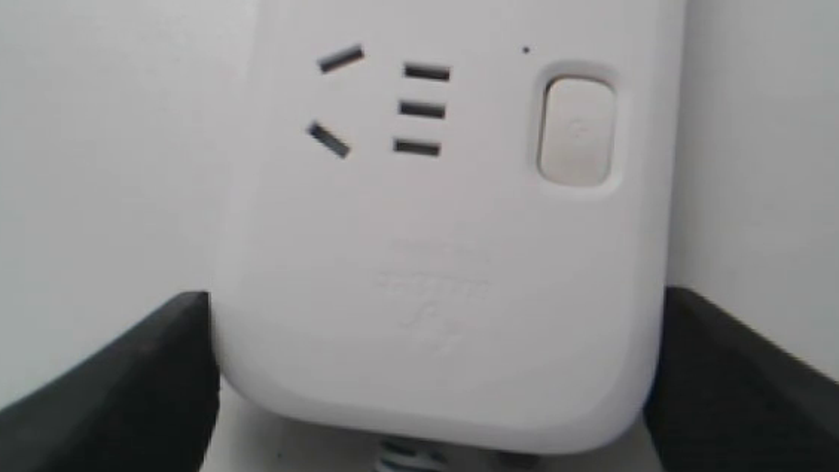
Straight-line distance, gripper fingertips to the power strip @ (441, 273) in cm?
2.3 centimetres

